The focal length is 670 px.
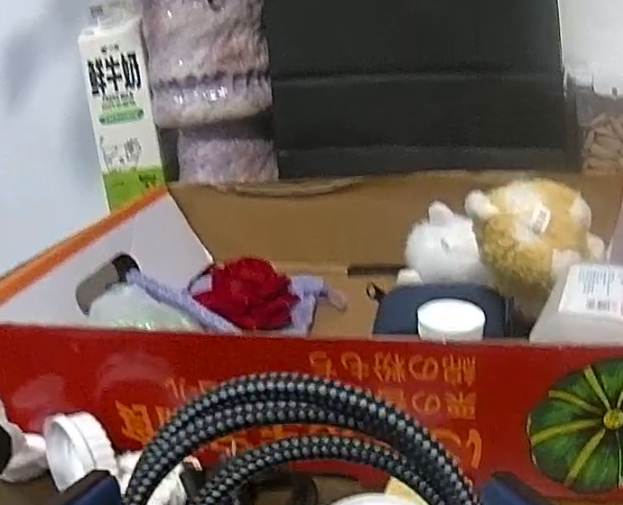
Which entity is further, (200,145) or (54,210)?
(54,210)

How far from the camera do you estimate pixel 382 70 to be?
22.21 inches

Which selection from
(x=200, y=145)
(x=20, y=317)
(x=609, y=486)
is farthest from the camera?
(x=200, y=145)

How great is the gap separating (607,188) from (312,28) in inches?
11.64

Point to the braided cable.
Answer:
(302,483)

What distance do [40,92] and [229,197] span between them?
51.9 centimetres

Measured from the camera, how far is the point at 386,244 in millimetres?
467

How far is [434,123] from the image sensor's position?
56.0 centimetres

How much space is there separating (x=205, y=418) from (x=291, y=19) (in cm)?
51.2

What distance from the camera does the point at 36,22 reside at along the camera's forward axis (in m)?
0.82

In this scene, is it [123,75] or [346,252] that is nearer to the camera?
[346,252]

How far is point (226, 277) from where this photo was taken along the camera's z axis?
0.40m

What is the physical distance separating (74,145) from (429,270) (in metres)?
0.63

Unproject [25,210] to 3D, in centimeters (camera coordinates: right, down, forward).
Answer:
(-42.7, -7.0, 94.4)

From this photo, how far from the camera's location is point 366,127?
58.4cm

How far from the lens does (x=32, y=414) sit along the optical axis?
303 mm

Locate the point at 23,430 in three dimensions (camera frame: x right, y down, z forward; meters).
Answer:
(-0.146, 0.088, 0.310)

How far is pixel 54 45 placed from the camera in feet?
2.70
